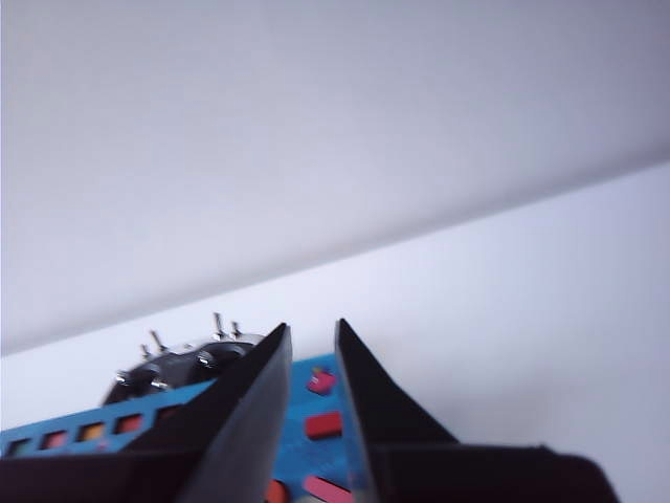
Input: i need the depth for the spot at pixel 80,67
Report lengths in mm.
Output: 525 mm.
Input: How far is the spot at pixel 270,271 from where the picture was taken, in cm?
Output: Depth: 67.7 cm.
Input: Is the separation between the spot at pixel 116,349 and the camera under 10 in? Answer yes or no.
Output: no
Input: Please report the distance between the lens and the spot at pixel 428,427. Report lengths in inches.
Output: Looks like 2.9 in.
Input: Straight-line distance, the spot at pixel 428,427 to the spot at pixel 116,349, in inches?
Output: Roughly 25.7 in.
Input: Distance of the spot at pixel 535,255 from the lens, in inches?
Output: Roughly 19.2 in from the viewpoint.
